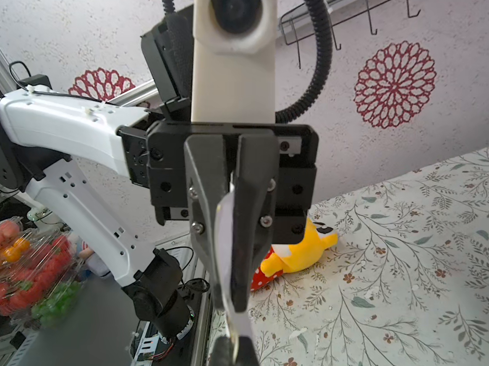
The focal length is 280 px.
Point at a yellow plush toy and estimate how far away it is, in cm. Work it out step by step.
Location: (288, 258)
Edges: (264, 276), (329, 227)
Apparent size = √((329 − 264)² + (276 − 227)²) = 81 px
Actual size ≈ 13.7 cm
Distance from the camera = focal length × actual size / apparent size = 280 × 13.7 / 81 = 47.4 cm
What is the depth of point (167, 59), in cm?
21.6
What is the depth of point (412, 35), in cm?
57.5
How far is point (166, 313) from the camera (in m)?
0.467
